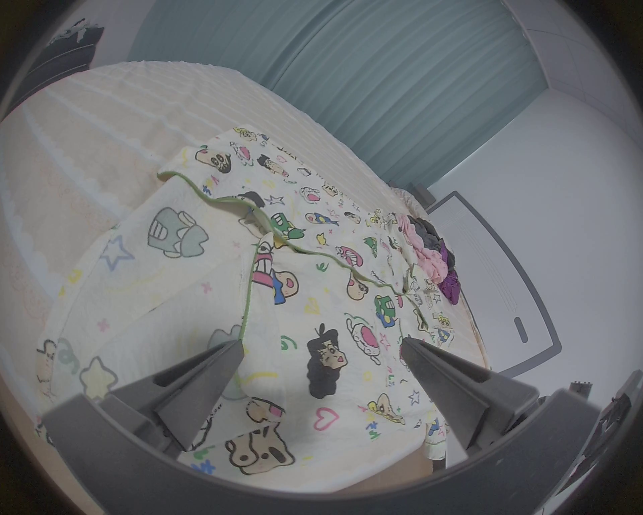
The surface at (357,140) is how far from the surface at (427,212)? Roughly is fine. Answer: About 92 cm
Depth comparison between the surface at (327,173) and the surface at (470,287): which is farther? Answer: The surface at (470,287)
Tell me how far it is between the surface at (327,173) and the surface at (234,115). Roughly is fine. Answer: About 27 cm
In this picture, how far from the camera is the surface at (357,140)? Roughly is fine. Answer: About 128 cm
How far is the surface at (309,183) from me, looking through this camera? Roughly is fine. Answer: About 31 cm
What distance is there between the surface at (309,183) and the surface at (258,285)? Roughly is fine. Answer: About 24 cm
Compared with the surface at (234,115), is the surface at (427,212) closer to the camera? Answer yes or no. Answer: No
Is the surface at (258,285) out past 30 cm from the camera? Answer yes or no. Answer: No
